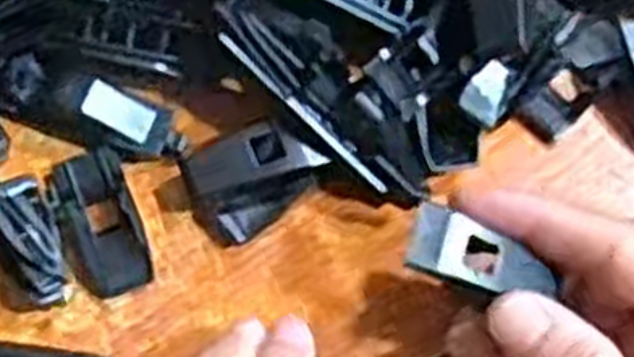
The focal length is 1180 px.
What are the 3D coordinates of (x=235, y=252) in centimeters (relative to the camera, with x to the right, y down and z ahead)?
(-2.3, 2.1, 33.1)

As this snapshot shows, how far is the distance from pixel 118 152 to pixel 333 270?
69mm

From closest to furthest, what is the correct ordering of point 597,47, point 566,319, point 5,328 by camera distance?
point 566,319 < point 5,328 < point 597,47

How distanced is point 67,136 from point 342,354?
99 mm

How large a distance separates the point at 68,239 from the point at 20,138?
0.115 feet

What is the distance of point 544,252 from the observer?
0.297 m

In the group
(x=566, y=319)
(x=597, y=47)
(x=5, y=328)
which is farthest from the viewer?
(x=597, y=47)

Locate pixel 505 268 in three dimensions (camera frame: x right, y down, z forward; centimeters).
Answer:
(4.7, 2.3, 29.7)

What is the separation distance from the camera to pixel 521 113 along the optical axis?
0.346 metres

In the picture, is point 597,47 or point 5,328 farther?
point 597,47

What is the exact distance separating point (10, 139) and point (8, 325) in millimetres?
54

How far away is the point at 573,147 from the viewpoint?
347 millimetres

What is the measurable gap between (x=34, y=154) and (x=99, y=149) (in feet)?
0.066

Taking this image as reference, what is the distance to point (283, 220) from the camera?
33.5 cm

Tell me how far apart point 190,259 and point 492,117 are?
93mm

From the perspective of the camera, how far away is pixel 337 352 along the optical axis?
323 millimetres

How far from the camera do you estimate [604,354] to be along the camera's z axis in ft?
0.935

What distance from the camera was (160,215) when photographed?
0.332 meters

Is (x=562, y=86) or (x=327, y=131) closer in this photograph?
(x=327, y=131)

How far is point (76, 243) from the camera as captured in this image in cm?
32.4

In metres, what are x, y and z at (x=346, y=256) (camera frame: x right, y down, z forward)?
(0.008, 0.022, 0.332)

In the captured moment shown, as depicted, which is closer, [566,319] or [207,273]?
[566,319]

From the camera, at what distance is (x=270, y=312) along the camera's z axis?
326 millimetres
